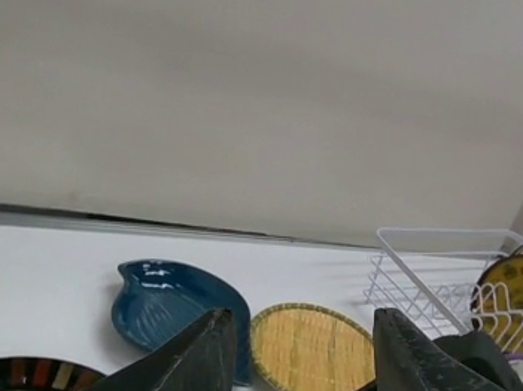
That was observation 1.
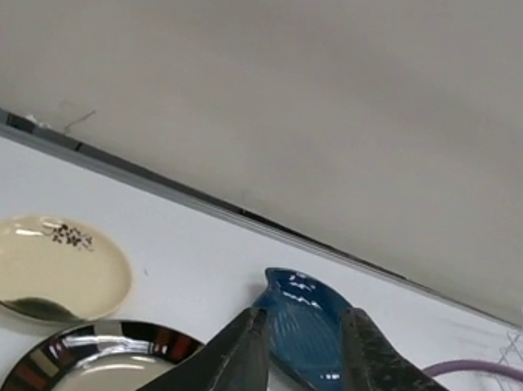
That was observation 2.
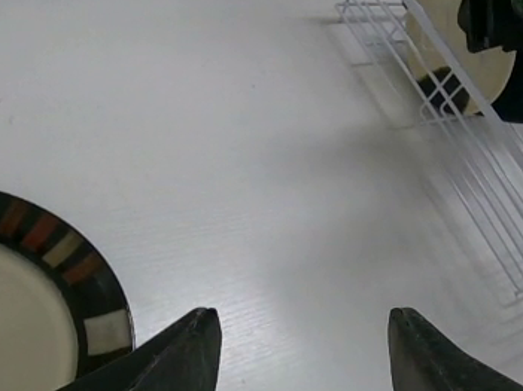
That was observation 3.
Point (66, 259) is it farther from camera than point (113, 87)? No.
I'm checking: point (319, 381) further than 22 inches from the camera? No.
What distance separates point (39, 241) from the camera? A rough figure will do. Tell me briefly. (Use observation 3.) The depth of point (39, 241) is 15 inches.
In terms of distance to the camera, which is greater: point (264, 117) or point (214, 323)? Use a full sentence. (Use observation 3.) When point (264, 117) and point (214, 323) are compared by camera distance, the farther is point (264, 117).
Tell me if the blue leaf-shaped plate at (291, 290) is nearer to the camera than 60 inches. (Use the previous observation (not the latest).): Yes.
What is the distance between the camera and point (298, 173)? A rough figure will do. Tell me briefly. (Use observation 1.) The range from the camera to point (298, 173) is 36 inches.
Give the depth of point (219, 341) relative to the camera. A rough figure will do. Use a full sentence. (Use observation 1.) Relative to the camera, point (219, 341) sits at a depth of 5 inches.
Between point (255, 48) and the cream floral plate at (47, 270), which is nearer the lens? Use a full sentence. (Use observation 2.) Out of the cream floral plate at (47, 270) and point (255, 48), closest to the camera is the cream floral plate at (47, 270).
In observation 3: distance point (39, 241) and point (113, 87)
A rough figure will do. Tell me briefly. As the crow flies, point (39, 241) to point (113, 87) is 7 inches.
